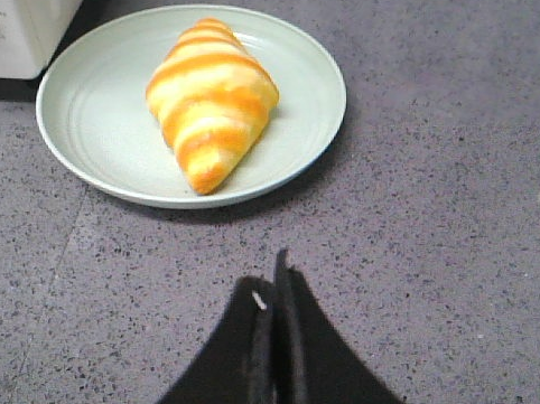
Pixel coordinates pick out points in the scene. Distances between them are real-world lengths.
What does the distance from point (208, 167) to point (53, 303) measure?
4.21 inches

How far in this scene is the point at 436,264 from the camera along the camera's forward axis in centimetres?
30.6

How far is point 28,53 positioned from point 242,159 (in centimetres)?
14.8

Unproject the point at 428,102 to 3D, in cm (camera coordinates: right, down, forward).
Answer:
(11.3, -7.1, 39.1)

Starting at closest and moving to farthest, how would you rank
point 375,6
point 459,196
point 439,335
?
point 439,335 → point 459,196 → point 375,6

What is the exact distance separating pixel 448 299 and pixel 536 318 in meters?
0.043

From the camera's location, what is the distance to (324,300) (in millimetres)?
289

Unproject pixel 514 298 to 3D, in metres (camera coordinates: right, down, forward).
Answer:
(0.127, 0.050, 0.294)

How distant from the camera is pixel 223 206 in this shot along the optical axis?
1.070 ft

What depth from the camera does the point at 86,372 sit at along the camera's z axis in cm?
26.2

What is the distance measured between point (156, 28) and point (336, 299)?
24.8 centimetres

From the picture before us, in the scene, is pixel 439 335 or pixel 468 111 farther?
pixel 468 111

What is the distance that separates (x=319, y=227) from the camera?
0.318 m

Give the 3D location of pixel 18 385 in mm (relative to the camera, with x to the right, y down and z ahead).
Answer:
(-115, 83, 257)

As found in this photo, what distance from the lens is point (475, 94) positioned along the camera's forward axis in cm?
39.8

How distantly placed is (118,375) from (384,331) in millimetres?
129

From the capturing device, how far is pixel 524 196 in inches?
13.33

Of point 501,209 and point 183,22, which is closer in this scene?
point 501,209

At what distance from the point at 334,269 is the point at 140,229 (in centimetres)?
11.1

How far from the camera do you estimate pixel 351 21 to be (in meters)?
0.454

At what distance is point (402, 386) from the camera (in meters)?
0.263

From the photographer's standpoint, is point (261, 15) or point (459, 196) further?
point (261, 15)

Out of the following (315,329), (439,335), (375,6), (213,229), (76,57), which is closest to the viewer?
(315,329)
